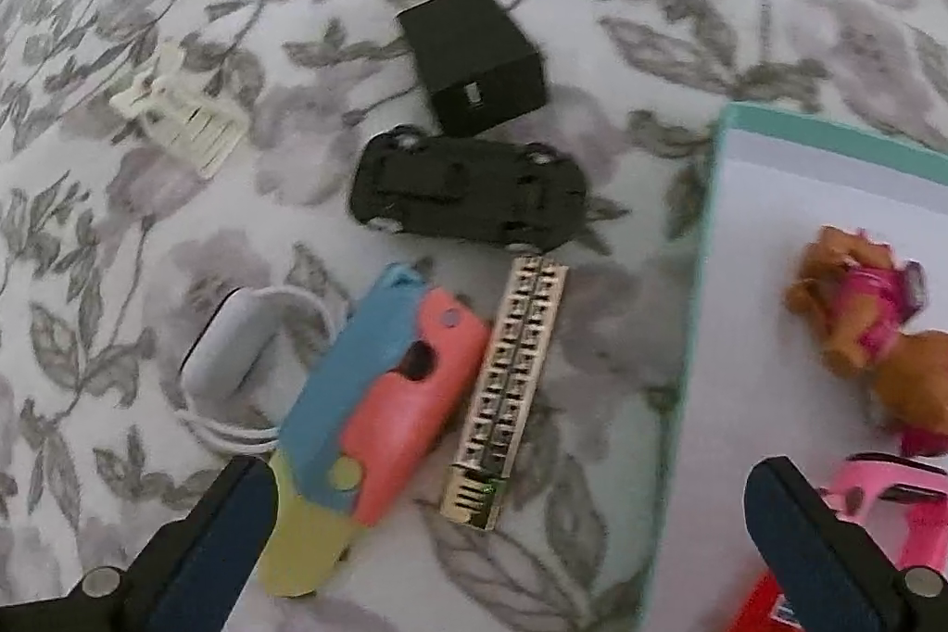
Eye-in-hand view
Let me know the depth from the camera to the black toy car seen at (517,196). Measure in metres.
I'd say 0.174 m.

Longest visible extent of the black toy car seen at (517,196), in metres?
Somewhere around 0.076 m.

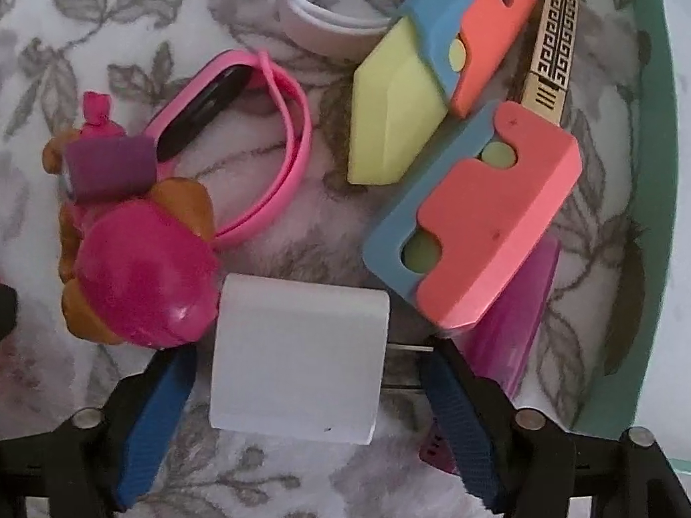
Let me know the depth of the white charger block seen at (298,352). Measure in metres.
I'd say 0.096 m.

